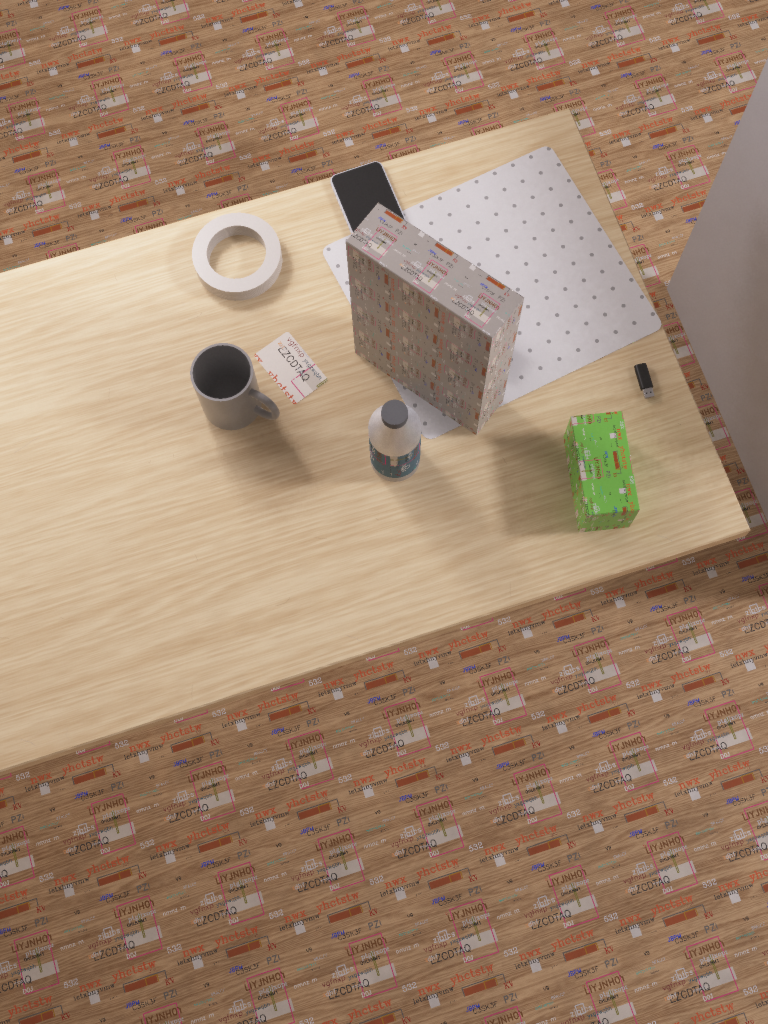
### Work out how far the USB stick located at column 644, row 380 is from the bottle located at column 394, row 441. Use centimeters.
That's roughly 35 cm.

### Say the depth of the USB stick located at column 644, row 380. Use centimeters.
Depth: 155 cm.

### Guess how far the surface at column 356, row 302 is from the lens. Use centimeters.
It's about 143 cm away.

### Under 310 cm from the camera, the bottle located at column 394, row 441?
yes

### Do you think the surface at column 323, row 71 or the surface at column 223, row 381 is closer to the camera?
The surface at column 223, row 381 is nearer the lens.

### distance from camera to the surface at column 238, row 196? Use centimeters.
About 247 cm.

